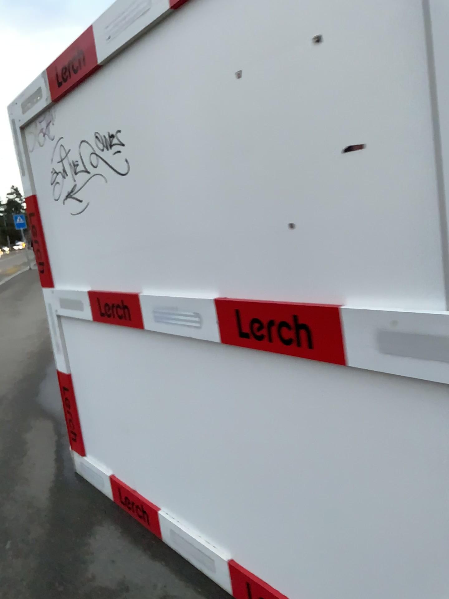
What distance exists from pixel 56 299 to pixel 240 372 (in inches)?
60.6

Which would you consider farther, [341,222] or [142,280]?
[142,280]

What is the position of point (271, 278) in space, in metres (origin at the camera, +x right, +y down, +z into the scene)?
(0.13, -0.04, 1.37)

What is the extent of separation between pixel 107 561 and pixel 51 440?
5.06ft

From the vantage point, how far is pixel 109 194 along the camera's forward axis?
80.1 inches

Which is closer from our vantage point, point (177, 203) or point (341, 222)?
point (341, 222)

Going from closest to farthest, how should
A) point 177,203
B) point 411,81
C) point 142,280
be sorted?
point 411,81 → point 177,203 → point 142,280

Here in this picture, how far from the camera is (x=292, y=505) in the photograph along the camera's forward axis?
4.94 ft

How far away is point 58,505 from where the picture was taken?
2.65 m

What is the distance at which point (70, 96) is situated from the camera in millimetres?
2129

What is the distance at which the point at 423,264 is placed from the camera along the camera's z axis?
1.01 m

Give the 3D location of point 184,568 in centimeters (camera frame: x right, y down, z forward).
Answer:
(-16, 113, 205)

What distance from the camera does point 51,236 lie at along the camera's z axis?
8.85 feet

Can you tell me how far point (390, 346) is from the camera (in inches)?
42.6

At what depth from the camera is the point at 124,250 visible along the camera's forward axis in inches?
79.9

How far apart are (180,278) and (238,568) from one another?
3.53 feet

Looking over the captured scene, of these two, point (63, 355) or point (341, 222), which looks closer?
point (341, 222)

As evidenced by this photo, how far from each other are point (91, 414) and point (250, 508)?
1.33 meters

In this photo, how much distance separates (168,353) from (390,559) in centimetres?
102

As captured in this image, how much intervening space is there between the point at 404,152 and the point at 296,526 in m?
1.12

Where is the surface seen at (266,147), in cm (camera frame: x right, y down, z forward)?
(11, -37, 128)

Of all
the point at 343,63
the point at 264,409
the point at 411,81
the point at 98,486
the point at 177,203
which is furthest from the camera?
the point at 98,486

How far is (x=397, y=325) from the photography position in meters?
1.06
